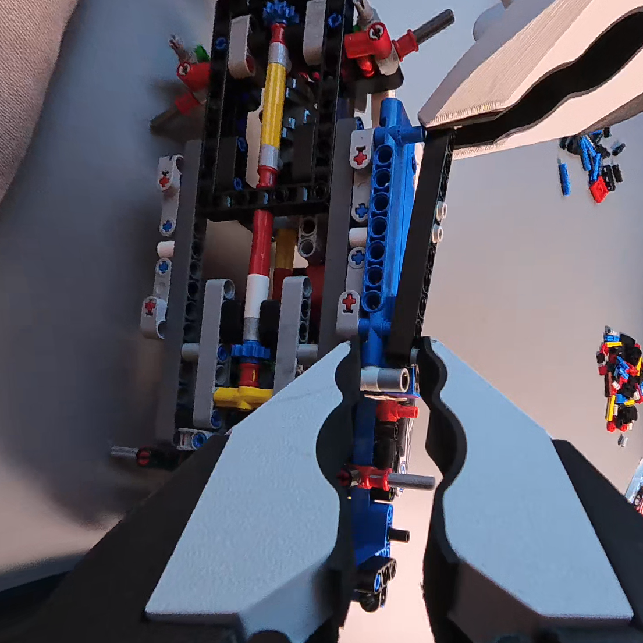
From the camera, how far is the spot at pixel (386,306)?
about 153 mm
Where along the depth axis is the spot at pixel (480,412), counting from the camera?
about 96 mm
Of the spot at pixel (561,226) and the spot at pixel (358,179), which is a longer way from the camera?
the spot at pixel (561,226)
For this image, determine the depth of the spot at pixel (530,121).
about 161 mm
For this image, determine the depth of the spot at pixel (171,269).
about 192 mm
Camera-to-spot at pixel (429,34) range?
about 188 mm
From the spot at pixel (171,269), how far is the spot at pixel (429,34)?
about 130 mm
